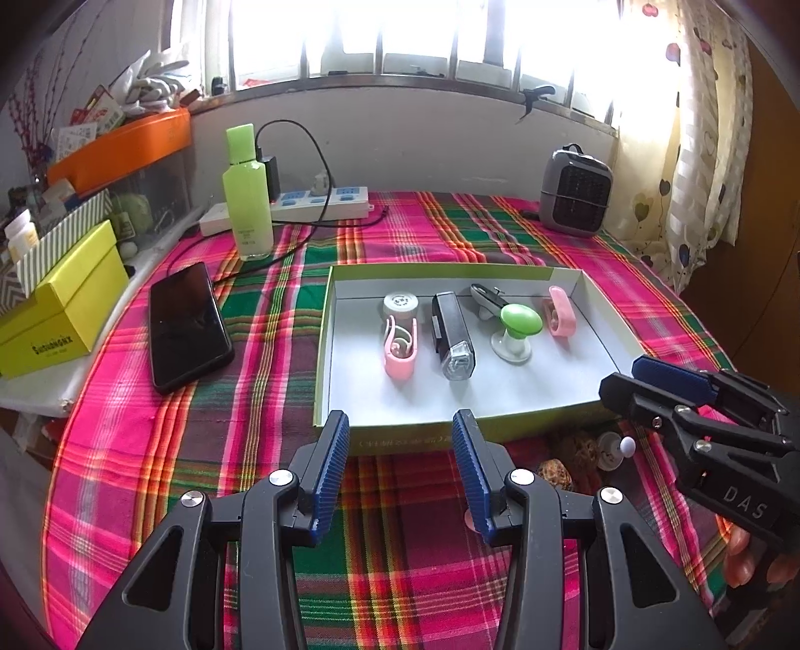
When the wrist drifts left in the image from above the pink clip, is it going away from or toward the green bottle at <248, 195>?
Toward.
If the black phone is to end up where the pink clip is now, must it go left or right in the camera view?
Right.
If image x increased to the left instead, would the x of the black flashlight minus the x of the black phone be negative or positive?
Negative.
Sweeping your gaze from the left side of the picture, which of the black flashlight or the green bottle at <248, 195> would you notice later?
The black flashlight.
